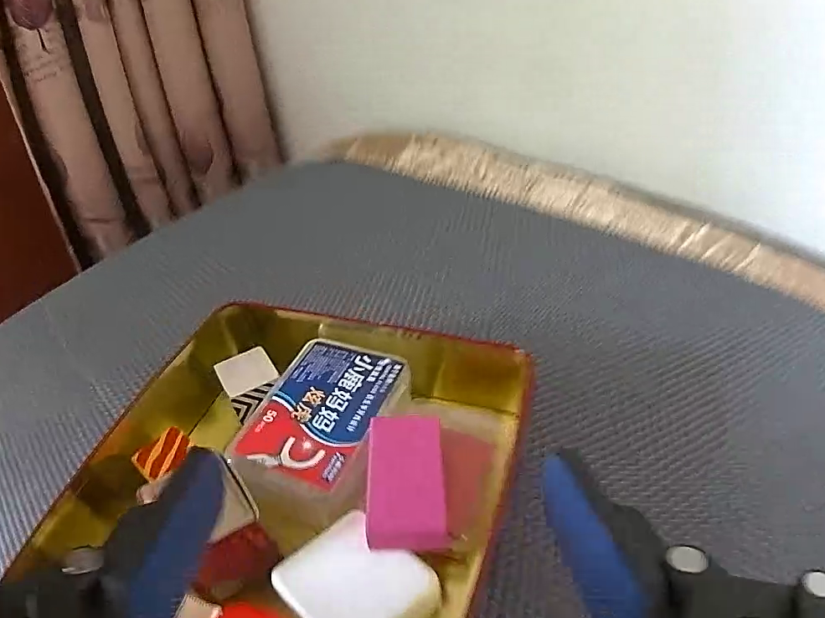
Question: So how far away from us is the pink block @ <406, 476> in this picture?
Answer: 19.1 cm

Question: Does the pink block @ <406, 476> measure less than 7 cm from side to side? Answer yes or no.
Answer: Yes

